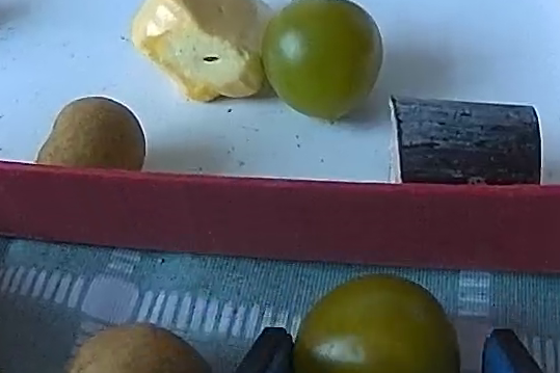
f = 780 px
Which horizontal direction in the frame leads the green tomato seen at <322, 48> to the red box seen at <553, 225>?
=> right
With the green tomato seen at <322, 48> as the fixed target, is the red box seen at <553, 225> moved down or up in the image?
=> up
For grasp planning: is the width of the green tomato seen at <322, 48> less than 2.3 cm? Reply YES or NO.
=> NO
